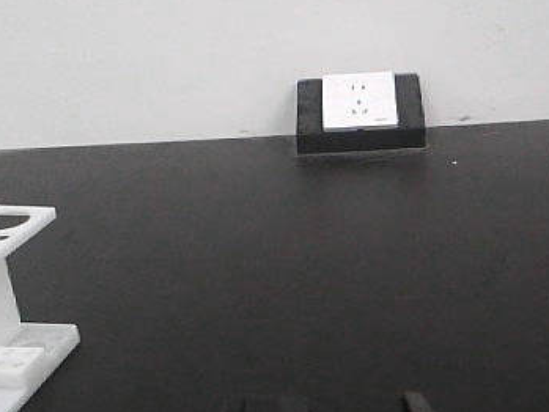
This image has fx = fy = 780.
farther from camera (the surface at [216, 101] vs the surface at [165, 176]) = the surface at [216, 101]
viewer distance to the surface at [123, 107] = 977 mm
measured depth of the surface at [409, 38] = 923 mm
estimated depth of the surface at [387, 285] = 543 mm
